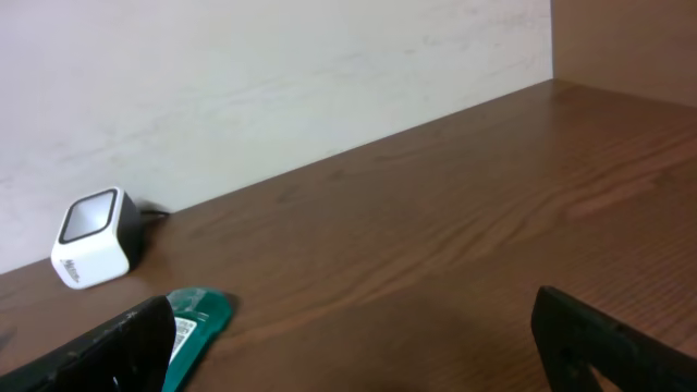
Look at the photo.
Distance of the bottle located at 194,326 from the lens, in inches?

12.5

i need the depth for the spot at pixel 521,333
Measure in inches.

10.0

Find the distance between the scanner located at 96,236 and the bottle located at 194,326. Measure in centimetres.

23.2

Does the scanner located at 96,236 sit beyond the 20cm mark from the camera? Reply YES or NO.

YES

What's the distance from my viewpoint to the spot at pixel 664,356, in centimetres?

6.1

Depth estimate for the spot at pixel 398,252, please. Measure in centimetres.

36.5

